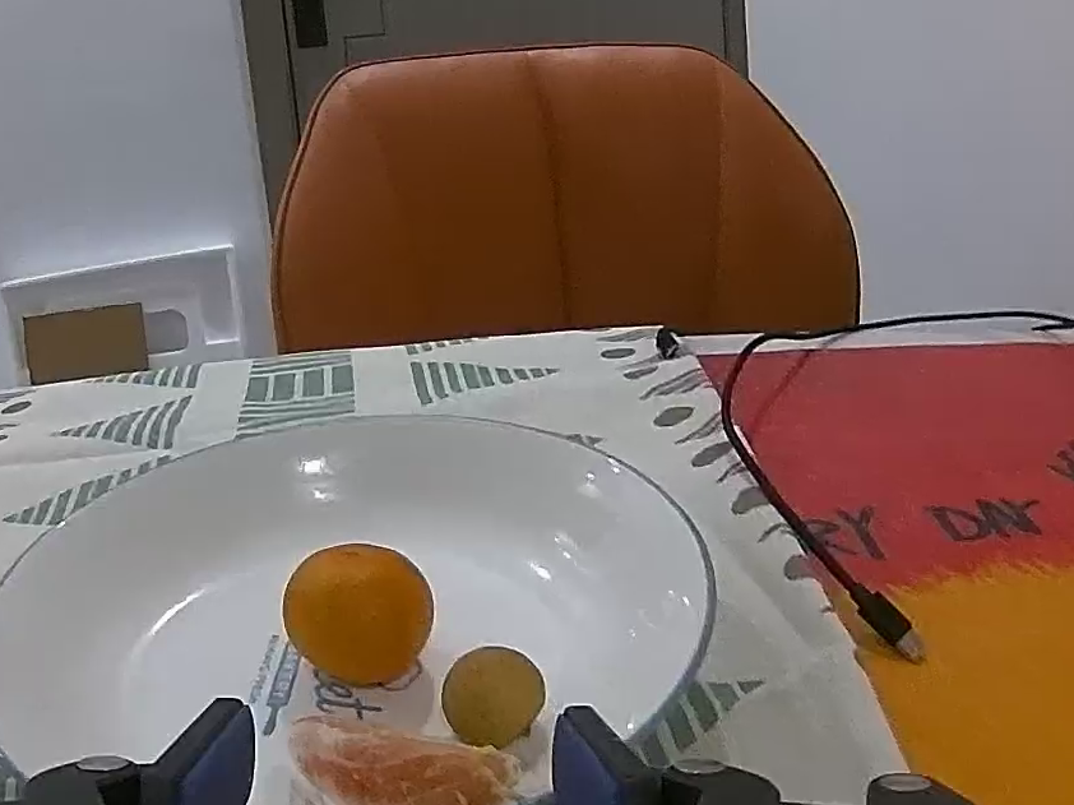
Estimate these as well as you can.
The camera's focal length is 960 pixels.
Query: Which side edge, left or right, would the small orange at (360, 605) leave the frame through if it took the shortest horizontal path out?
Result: Left
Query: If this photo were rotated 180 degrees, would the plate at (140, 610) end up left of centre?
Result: No
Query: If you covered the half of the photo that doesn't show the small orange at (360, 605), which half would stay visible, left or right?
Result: Left
